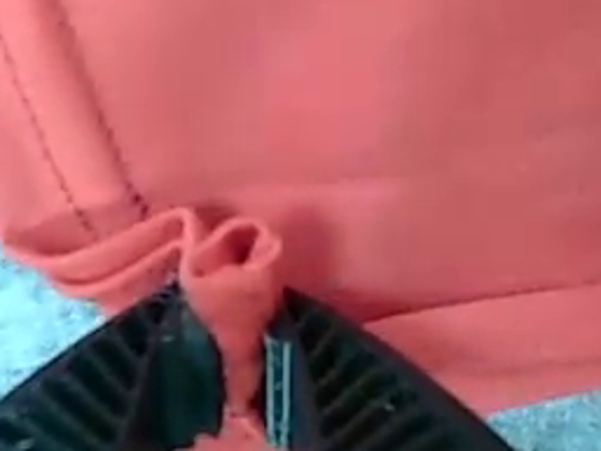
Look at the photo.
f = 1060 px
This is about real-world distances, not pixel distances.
If I drew a straight line from the spot at pixel [319, 174] to the spot at pixel [178, 155], how long would it be?
0.7 in

If I drew a straight line from the spot at pixel [274, 120] to the spot at pixel [532, 223], how long would it be?
1.3 in

If I drew a straight line from the spot at pixel [410, 403] to the spot at pixel [473, 64], how long would it be?
1.5 in

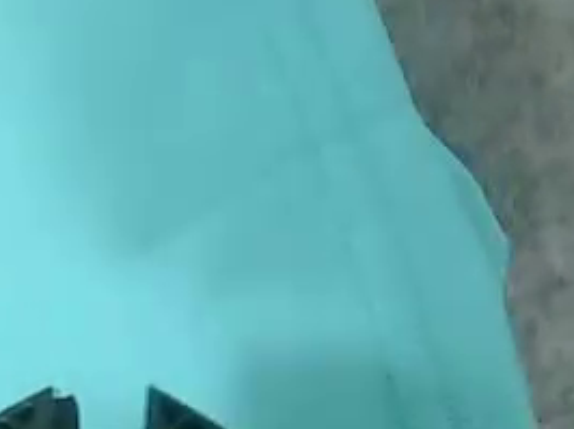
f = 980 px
If I drew a straight line from the spot at pixel [134, 63] to the spot at pixel [337, 324], how long would it be?
2.1 in

If I drew a straight line from the spot at pixel [493, 98] to the spot at pixel [324, 384], how long would it be?
4.0 in

If I drew a straight line from the spot at pixel [531, 123] to the spot at pixel [490, 296], how long would it be?
3.5 in

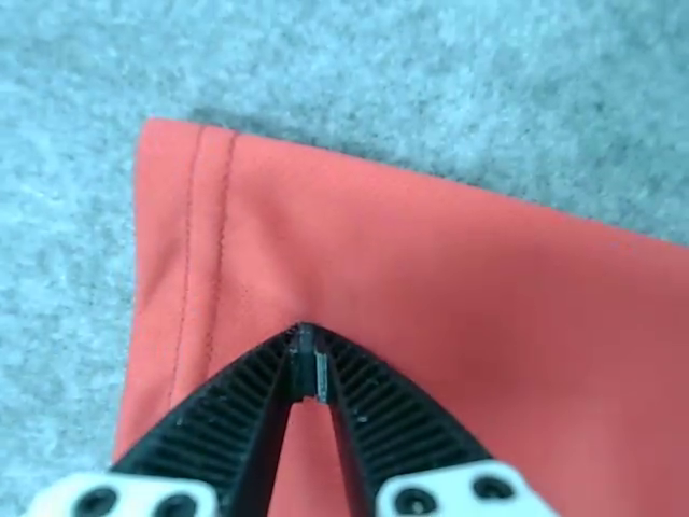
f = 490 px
If I drew a straight line from the spot at pixel [620, 289] to the spot at pixel [626, 176], how long would it be?
1.2 in

If I drew a straight line from the spot at pixel [196, 290] to the spot at pixel [504, 97], how long would it be?
3.5 in

If I drew a straight line from the spot at pixel [537, 463] to the spot at pixel [607, 51], how long would it be?
4.3 in

